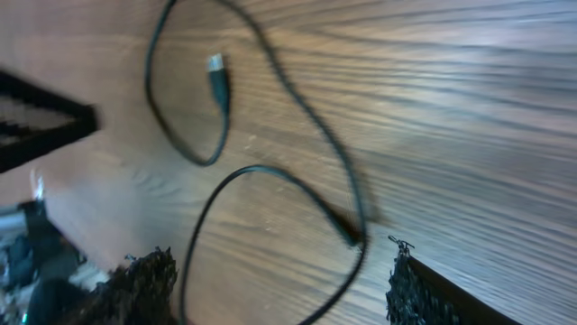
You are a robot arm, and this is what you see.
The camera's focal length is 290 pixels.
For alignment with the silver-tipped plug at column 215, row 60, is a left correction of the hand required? Yes
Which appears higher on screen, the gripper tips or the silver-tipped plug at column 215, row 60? The silver-tipped plug at column 215, row 60
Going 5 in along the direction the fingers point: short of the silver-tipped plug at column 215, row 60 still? Yes
